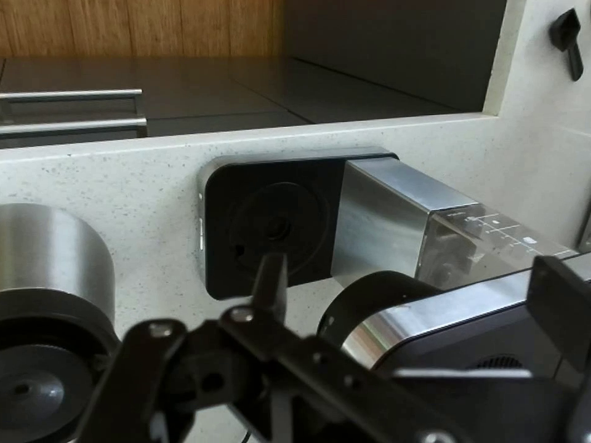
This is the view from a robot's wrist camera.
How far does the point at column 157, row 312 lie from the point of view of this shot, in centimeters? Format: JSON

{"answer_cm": 56.1}

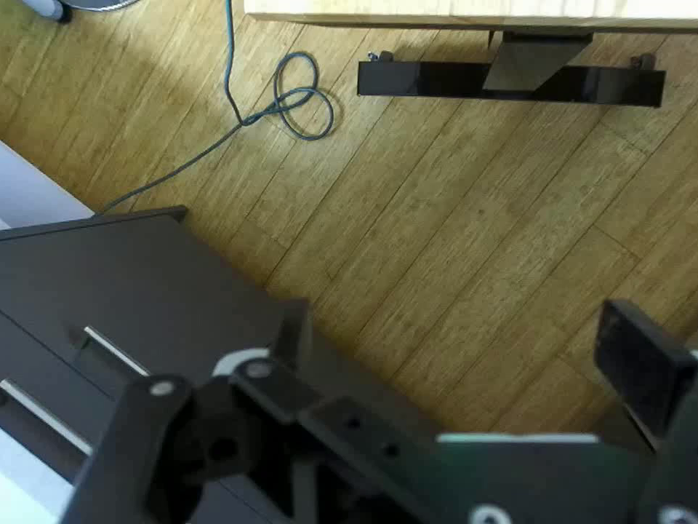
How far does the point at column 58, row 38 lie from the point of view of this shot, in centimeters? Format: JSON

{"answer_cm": 137.2}

